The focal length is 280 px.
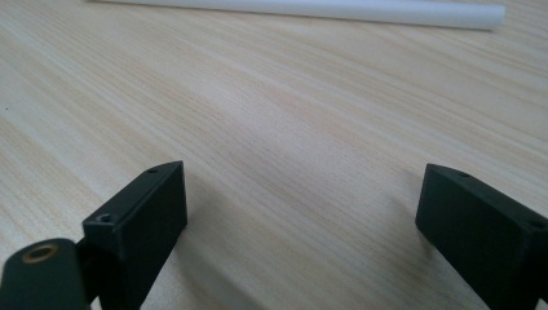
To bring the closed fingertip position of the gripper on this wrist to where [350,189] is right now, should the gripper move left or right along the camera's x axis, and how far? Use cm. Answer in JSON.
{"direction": "right", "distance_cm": 2.1}

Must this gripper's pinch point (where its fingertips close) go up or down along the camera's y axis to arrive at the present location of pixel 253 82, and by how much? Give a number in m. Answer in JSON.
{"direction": "up", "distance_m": 0.041}

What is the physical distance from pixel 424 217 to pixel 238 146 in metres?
0.07

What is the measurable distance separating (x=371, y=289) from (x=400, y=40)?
0.405 feet

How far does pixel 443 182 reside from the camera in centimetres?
7.6

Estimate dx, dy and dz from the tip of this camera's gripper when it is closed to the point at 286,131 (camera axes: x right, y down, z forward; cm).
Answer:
(-0.3, -1.7, 0.7)

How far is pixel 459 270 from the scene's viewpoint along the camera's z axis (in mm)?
72

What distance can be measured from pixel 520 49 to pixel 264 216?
15.7 cm

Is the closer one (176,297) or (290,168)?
(176,297)

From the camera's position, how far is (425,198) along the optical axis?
8.4cm

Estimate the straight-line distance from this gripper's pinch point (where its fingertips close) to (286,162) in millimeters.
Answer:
5

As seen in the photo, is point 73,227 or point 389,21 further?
point 389,21

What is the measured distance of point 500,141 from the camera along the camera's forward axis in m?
0.12

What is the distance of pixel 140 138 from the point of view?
0.12 m

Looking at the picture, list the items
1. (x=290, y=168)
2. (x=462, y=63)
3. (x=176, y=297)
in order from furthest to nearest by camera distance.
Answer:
(x=462, y=63)
(x=290, y=168)
(x=176, y=297)

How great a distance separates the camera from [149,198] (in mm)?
65

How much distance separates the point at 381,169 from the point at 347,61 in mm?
60

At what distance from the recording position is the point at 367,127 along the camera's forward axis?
4.76 inches

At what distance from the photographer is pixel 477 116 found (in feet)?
0.41

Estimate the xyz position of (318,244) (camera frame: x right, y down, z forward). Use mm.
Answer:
(16, 31, 97)

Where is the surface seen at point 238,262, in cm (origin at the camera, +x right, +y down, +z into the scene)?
(-1.2, 3.6, 9.4)

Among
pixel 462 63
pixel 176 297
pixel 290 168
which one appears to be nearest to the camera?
pixel 176 297

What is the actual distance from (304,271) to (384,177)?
4.8cm

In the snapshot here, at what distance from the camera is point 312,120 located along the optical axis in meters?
0.12

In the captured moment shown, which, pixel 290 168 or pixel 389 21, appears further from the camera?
pixel 389 21

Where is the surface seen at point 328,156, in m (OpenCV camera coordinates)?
(0.022, 0.001, 0.114)

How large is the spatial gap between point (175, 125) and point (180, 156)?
0.62 inches
